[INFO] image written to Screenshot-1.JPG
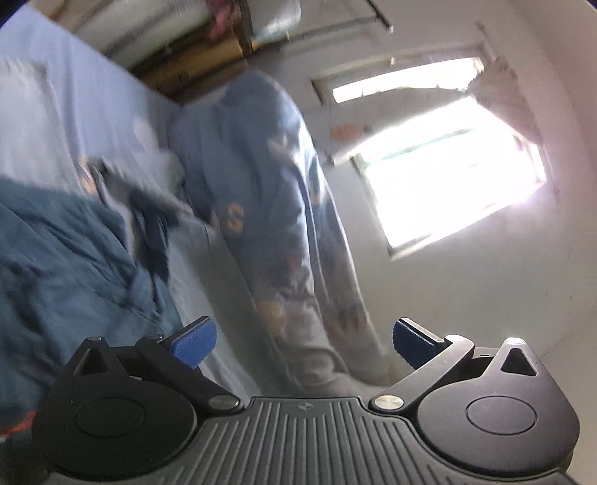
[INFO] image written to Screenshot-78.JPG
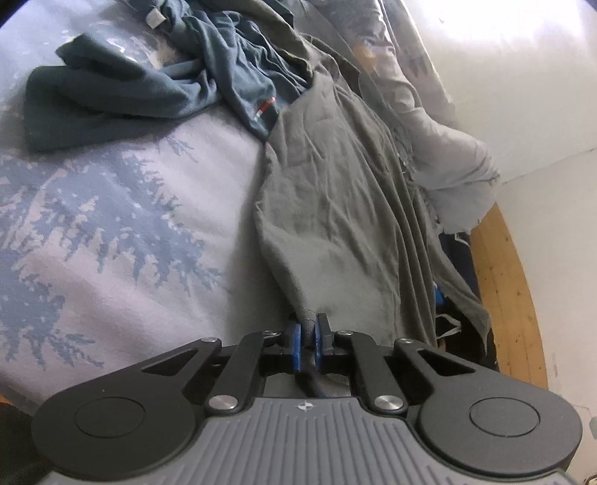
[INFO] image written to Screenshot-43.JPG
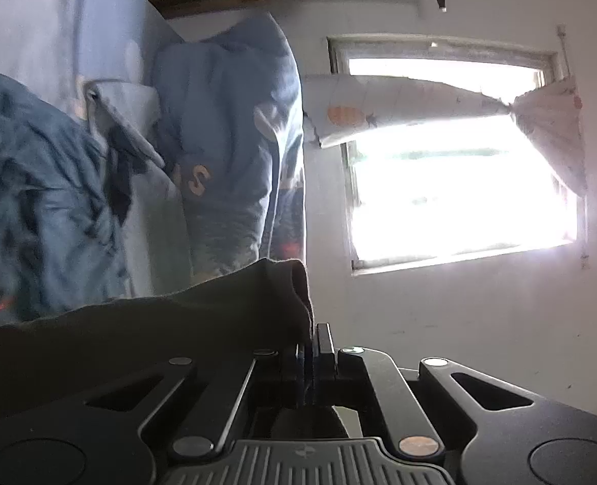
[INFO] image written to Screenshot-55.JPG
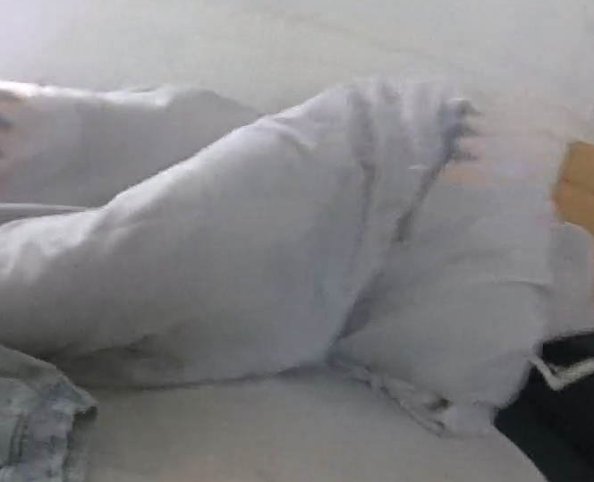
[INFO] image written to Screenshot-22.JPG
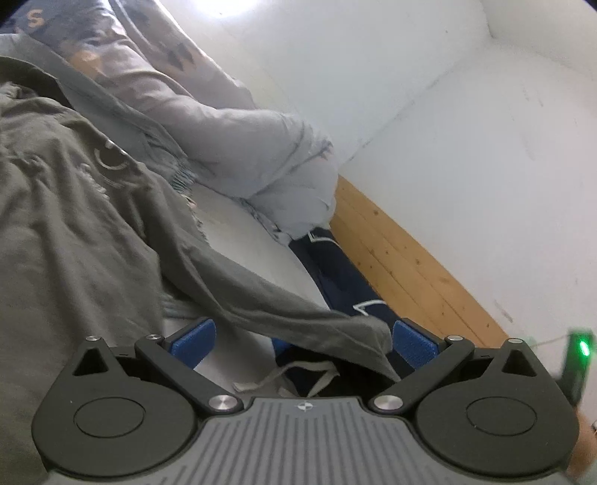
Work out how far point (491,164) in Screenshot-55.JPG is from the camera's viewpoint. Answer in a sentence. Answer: Point (491,164) in Screenshot-55.JPG has a depth from the camera of 79.8 cm.
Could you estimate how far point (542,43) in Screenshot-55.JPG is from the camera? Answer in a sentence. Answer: The z-distance from the camera to point (542,43) in Screenshot-55.JPG is 127.6 cm.
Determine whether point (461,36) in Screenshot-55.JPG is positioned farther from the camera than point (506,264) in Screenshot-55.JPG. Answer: Yes.
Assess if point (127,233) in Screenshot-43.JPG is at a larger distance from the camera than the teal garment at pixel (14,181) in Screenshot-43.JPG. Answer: Yes.
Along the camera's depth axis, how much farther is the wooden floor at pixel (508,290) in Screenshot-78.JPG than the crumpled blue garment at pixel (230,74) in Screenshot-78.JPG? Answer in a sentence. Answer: The range offset of the wooden floor at pixel (508,290) in Screenshot-78.JPG beyond the crumpled blue garment at pixel (230,74) in Screenshot-78.JPG is 96.3 cm.
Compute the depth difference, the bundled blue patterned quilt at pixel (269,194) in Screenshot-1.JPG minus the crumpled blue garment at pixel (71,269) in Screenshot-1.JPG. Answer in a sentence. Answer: Taking the crumpled blue garment at pixel (71,269) in Screenshot-1.JPG as the reference, the bundled blue patterned quilt at pixel (269,194) in Screenshot-1.JPG is farther away by 41.6 cm.
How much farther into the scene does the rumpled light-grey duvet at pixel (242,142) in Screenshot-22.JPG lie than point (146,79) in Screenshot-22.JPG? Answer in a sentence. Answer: The depth of the rumpled light-grey duvet at pixel (242,142) in Screenshot-22.JPG minus the depth of point (146,79) in Screenshot-22.JPG comes out to 24.6 cm.
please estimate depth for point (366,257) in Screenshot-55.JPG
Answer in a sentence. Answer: From where the picture was taken, point (366,257) in Screenshot-55.JPG is about 79.2 cm away.
